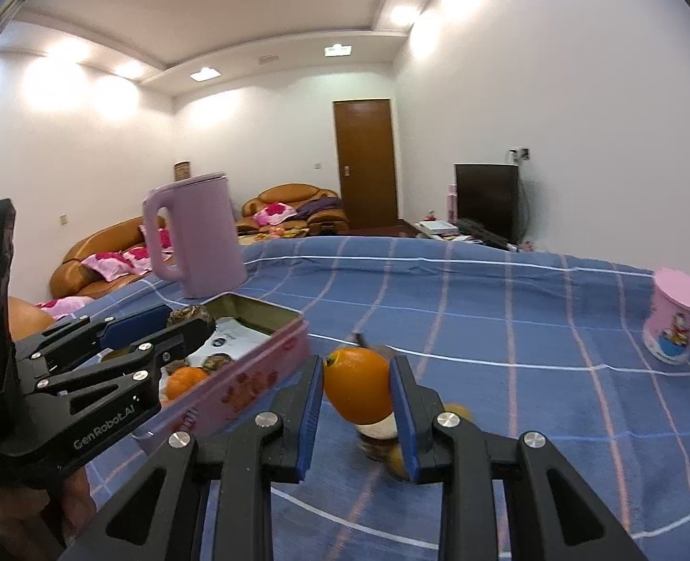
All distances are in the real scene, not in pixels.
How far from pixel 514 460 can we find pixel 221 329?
0.363 meters

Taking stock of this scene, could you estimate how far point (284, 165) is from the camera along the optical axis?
4.068 meters

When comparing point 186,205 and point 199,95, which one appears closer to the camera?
point 186,205

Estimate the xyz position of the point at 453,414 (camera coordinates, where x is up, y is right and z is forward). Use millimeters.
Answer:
(-39, 32, 75)

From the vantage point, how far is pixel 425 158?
10.070 feet

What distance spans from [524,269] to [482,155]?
1.903 m

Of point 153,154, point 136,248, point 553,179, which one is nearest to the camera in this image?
point 553,179

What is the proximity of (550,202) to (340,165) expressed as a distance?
343.9 cm

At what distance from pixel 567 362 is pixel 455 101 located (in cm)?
252.5

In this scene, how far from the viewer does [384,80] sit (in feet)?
12.244

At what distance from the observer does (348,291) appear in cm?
43.2

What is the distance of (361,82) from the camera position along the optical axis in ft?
12.246

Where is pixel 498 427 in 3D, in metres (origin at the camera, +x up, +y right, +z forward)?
(-0.110, 0.115, 0.177)

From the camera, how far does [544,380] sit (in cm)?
20.8

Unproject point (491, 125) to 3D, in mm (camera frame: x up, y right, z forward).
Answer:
(1065, 985, 1603)

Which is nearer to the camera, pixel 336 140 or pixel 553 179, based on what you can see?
pixel 553 179

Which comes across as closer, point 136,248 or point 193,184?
point 193,184

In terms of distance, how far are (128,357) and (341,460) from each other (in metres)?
0.149

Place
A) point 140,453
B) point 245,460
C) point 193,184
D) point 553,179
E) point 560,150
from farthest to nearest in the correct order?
point 553,179, point 560,150, point 193,184, point 140,453, point 245,460

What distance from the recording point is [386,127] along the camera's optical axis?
13.149 feet

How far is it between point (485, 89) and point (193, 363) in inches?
86.65

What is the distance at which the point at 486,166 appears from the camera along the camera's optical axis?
153.5 cm

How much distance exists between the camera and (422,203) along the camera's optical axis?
3430 mm
